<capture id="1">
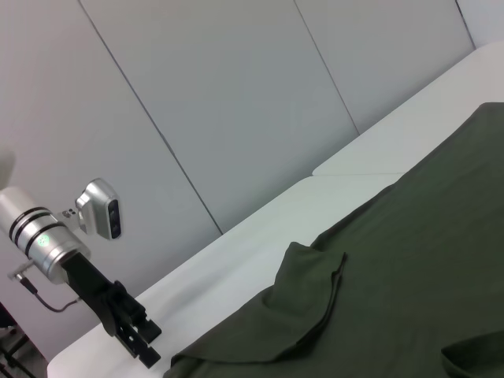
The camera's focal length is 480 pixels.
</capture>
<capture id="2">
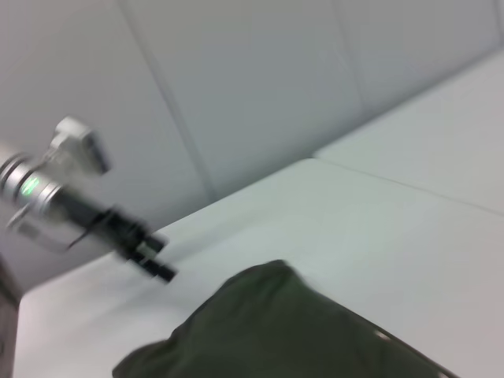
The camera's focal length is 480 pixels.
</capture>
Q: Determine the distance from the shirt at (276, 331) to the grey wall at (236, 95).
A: 0.535 meters
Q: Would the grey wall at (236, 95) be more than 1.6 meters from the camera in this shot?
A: No
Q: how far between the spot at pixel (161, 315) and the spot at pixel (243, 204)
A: 0.291 meters
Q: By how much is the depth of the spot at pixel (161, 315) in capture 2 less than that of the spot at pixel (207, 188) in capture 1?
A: 0.356 meters
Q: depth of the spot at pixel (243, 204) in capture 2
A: 0.829 meters
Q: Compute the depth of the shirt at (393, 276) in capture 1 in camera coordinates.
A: 0.483 meters
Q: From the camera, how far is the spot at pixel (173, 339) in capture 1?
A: 0.619 meters
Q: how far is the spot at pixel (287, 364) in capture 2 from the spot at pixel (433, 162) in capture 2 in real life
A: 0.436 meters
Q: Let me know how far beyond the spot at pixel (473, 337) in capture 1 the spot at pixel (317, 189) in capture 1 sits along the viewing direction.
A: 0.510 meters
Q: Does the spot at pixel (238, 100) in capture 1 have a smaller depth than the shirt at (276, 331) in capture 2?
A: No
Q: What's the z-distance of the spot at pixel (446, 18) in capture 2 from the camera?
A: 1.027 meters
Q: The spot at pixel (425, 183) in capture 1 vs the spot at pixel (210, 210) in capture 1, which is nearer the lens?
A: The spot at pixel (425, 183) in capture 1
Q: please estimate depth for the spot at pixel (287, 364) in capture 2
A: 0.435 meters
